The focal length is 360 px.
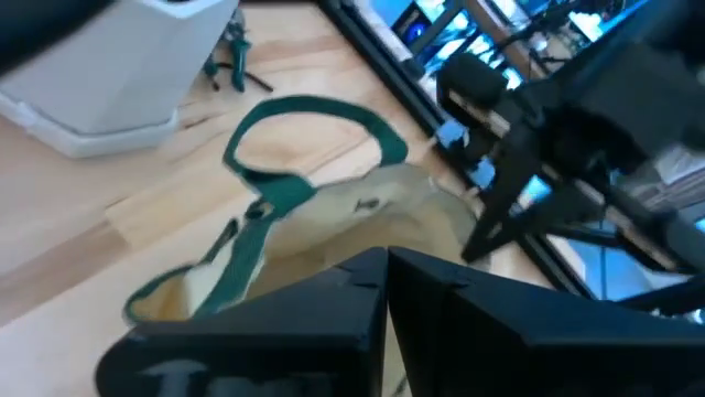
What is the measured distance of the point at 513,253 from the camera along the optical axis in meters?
0.591

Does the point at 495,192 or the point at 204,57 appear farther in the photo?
the point at 204,57

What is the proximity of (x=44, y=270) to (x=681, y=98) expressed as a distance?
13.76 inches

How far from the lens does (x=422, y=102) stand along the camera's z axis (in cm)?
64.1

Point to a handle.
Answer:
(321, 105)

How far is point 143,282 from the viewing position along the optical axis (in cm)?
24.5

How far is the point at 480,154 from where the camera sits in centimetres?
59.0

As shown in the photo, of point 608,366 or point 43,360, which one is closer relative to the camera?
point 608,366

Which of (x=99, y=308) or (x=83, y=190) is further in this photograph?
(x=83, y=190)

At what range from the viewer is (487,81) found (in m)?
0.228

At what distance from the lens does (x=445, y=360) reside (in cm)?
5.5

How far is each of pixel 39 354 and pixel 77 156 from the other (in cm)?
13.2

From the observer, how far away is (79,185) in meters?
0.251

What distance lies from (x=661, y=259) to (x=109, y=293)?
341 millimetres

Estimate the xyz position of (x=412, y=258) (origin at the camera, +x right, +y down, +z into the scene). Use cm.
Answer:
(1.4, 1.4, 8.8)

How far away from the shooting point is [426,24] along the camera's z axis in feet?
7.564

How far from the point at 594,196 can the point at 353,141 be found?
315 millimetres

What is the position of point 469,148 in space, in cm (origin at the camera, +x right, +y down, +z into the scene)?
(19.1, -8.9, 59.2)
